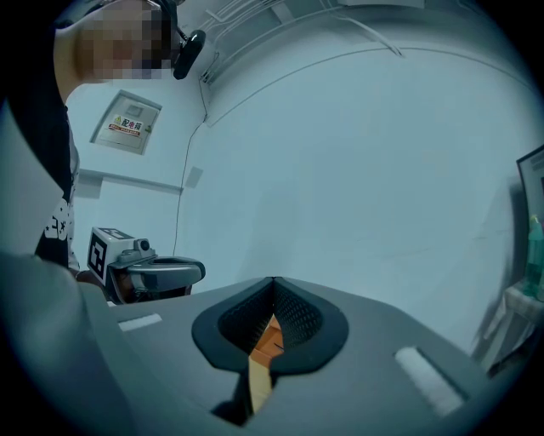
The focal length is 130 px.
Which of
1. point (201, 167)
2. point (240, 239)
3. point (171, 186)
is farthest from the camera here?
point (201, 167)

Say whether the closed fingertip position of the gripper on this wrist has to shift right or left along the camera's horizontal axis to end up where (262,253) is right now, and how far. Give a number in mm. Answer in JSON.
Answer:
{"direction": "left", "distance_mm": 45}

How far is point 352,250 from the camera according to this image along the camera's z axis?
41.3 centimetres

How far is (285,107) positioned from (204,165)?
0.818 m

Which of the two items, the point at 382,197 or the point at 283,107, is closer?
the point at 382,197

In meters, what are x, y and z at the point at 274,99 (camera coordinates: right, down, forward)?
(0.010, -0.779, 0.694)

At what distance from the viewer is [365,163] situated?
0.412 metres

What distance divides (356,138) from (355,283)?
0.571 meters

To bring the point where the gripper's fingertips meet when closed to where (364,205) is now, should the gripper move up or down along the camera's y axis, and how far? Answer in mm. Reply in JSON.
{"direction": "up", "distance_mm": 86}

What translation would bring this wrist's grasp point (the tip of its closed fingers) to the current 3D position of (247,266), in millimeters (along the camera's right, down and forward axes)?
(-128, 226, 554)

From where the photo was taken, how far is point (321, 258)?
469 mm

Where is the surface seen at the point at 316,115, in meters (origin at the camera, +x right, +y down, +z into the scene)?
(0.222, -0.500, 0.533)

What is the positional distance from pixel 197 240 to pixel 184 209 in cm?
32.6

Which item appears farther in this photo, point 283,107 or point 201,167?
point 201,167

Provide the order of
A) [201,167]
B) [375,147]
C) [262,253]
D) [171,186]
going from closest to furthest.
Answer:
[375,147] → [262,253] → [171,186] → [201,167]

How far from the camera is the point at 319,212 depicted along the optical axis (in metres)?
0.495

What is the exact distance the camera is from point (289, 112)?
62.0 centimetres

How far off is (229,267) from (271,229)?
38.4 centimetres

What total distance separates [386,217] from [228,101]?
5.056 feet

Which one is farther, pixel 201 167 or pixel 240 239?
pixel 201 167

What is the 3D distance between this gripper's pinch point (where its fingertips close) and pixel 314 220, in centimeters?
43.4

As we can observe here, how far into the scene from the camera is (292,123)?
602mm

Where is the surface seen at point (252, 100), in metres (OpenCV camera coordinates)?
(-0.162, -0.898, 0.810)

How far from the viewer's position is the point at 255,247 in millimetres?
645

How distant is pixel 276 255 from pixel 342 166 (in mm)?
475

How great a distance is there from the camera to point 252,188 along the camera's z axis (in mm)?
699

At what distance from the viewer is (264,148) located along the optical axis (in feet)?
2.243
